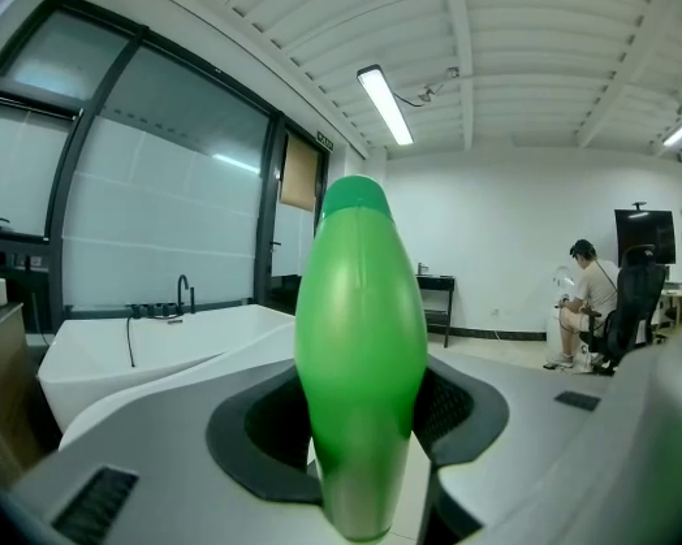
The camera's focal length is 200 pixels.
The point at (202, 325) is at a depth of 1.12 m.
The scene depth at the point at (503, 221) is 1.98 m.
The 3D distance between the point at (503, 221) and the point at (309, 76) comes to 2.84 m.
The 3D distance between the point at (435, 230) and the point at (202, 325) comes to 2.70 m.
The distance between the camera and the point at (292, 238) comes out to 2.14 m.
The Euclidean distance from the point at (242, 345) to the point at (522, 164) measures 3.45 m.
Between the point at (522, 164) and the point at (242, 345), the lens is nearest to the point at (242, 345).
